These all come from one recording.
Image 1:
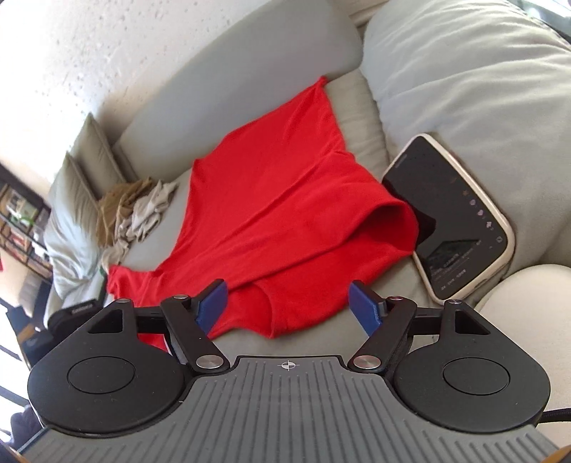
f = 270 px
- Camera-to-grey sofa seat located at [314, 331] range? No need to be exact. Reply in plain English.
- It's about 8 inches away.
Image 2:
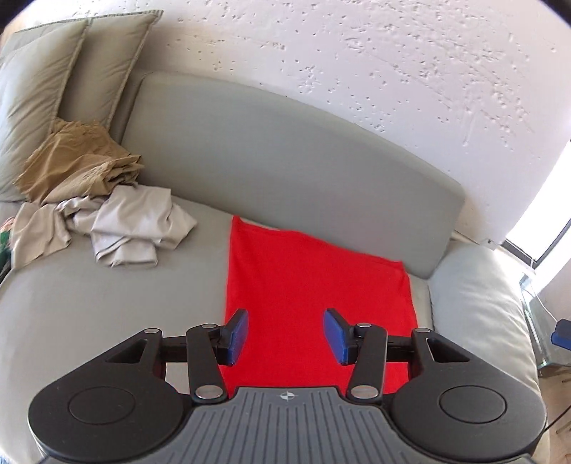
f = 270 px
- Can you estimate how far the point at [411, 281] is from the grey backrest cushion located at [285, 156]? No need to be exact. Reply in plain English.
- ~16 inches
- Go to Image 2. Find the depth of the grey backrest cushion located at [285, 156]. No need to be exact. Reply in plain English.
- 22 inches.
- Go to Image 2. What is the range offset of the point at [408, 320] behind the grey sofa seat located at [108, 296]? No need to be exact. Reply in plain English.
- I'd say 6 inches.
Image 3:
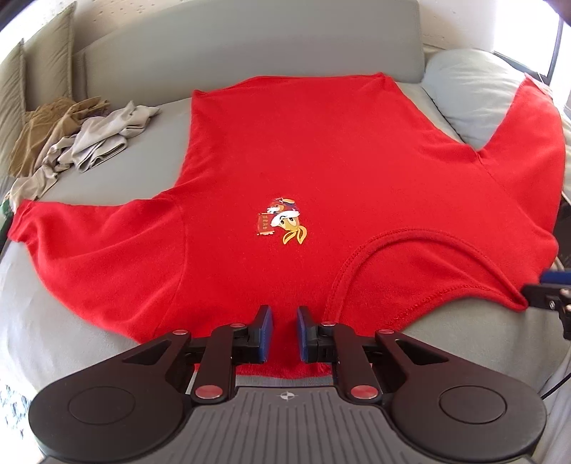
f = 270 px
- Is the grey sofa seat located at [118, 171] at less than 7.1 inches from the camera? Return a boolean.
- False
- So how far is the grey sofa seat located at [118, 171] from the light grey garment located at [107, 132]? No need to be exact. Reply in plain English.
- Roughly 5 inches in a straight line.
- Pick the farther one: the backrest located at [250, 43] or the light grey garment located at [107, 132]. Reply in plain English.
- Farther: the backrest
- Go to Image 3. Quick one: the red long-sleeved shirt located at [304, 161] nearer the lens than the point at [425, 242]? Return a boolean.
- False
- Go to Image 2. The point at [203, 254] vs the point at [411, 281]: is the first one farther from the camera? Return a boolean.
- False
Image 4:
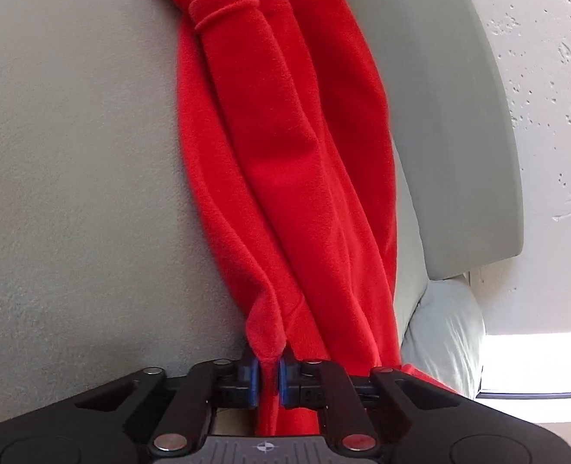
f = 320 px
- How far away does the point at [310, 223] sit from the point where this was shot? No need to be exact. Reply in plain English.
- Depth: 6 inches.
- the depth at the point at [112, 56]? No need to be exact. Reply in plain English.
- Maybe 4 inches.
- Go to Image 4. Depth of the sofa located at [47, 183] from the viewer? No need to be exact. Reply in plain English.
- The depth is 3 inches.
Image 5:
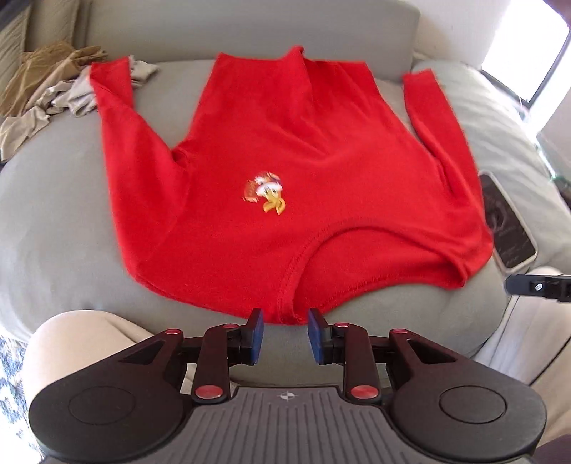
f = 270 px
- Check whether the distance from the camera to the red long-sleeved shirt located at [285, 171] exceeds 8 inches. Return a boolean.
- True
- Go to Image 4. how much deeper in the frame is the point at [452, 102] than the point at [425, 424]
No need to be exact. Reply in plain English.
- Looks like 17 inches.
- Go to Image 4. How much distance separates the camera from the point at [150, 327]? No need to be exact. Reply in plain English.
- About 4 inches from the camera.
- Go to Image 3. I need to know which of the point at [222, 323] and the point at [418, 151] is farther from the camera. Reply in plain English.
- Probably the point at [418, 151].
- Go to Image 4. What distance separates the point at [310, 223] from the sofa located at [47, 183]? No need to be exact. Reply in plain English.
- My estimate is 4 inches.
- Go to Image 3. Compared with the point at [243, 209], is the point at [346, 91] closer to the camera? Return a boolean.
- False
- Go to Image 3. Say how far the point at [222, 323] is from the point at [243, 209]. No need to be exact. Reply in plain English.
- The distance is about 4 inches.
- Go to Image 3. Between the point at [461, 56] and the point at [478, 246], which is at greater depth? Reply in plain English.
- The point at [461, 56] sits farther back.
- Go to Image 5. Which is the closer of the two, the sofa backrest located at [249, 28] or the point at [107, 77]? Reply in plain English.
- The point at [107, 77] is the nearer one.
